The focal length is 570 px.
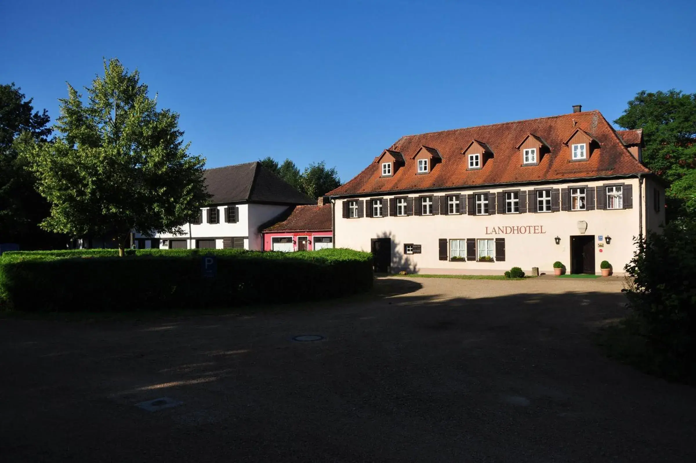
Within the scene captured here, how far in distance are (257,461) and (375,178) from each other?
34.1 m

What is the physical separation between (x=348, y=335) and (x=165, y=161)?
19.4 m

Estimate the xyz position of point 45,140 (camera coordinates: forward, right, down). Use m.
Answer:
(64.12, -33.84, -10.19)

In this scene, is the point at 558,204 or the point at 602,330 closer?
the point at 602,330

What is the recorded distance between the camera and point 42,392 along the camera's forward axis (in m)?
7.41

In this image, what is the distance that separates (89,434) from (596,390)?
20.2 feet

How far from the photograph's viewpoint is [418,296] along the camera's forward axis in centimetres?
2044

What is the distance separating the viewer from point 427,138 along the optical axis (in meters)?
39.5

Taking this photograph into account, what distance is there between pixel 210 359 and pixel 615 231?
25405 mm

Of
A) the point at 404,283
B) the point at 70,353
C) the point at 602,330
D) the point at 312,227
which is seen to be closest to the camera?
the point at 70,353

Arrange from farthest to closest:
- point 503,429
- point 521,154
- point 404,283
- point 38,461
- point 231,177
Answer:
point 231,177
point 521,154
point 404,283
point 503,429
point 38,461

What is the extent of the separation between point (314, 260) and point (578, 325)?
341 inches

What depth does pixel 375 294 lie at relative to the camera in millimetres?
21344

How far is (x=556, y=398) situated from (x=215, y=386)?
14.5ft

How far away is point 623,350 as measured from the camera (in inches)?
379

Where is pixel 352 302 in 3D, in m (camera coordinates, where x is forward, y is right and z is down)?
(18.56, 0.16, 2.29)

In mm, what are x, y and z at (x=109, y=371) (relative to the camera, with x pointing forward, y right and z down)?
(8727, -3641, 2129)

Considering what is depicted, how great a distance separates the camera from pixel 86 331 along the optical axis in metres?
12.8

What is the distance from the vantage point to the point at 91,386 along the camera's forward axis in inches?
304

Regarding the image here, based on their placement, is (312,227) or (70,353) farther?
(312,227)

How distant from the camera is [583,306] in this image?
53.2ft

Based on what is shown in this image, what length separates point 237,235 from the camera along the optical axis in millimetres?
47656

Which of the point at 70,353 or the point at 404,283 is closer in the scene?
the point at 70,353
